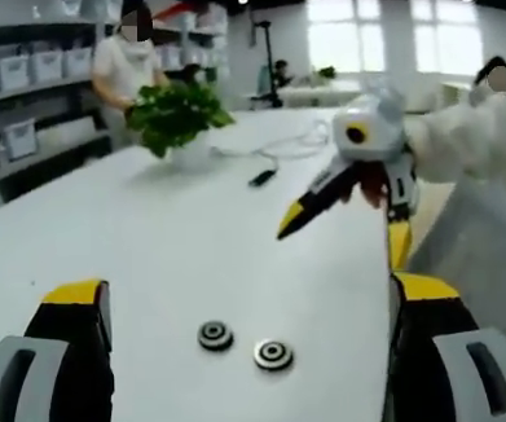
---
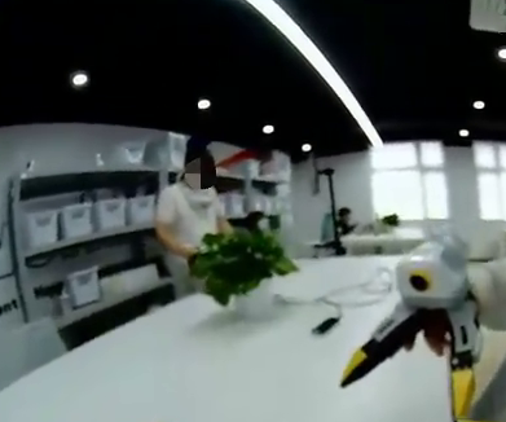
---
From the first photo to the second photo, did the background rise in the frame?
no

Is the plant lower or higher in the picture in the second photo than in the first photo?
lower

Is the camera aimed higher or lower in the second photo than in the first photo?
higher

